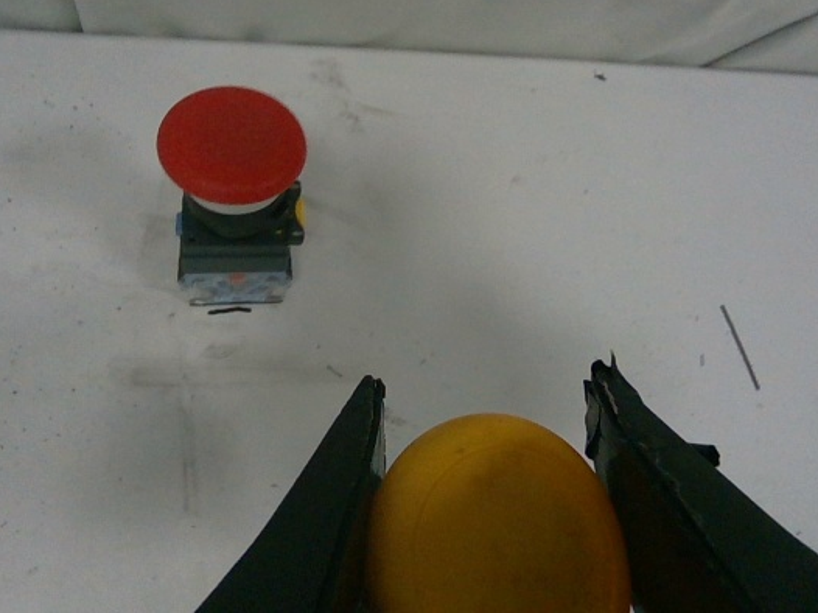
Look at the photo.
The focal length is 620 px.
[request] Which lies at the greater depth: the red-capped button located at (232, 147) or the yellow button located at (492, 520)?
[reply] The red-capped button is further away.
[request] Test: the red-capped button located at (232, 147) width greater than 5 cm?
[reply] Nope
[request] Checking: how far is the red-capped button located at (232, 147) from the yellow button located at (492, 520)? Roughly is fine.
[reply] approx 12 cm
